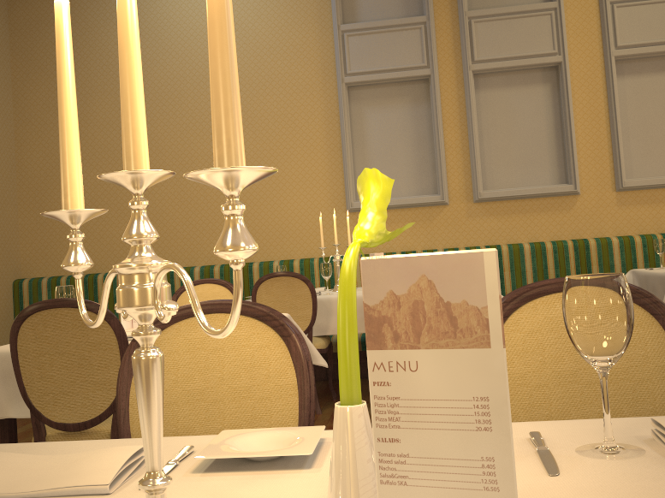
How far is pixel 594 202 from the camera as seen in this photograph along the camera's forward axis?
6.94 meters

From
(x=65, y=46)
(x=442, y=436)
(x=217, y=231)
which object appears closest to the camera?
(x=442, y=436)

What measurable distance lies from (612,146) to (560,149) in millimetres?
451

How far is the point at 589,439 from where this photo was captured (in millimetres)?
1065

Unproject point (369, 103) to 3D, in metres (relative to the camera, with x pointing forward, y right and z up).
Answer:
(7.22, 0.35, 1.40)

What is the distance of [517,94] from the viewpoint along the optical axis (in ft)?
23.2

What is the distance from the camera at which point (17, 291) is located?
7330 millimetres

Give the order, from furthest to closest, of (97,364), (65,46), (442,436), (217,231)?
1. (217,231)
2. (97,364)
3. (65,46)
4. (442,436)

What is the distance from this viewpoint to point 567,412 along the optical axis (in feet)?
5.05

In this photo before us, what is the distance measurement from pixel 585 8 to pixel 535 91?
869 millimetres

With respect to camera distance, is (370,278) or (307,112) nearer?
(370,278)

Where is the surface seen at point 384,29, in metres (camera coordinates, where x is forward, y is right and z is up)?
(7.07, 0.49, 2.06)

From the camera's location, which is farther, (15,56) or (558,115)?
(15,56)

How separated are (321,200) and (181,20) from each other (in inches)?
88.7

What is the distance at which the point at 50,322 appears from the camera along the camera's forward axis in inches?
105

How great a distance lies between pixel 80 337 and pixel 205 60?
5.14 m

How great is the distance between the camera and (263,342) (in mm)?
1652

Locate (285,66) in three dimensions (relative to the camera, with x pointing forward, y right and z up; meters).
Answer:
(7.24, -0.45, 1.76)

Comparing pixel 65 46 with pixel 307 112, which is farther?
pixel 307 112

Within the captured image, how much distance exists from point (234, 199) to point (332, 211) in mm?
6637

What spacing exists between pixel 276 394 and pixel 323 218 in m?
5.61

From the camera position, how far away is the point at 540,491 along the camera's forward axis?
859 mm

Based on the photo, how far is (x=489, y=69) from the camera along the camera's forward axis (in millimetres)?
6993
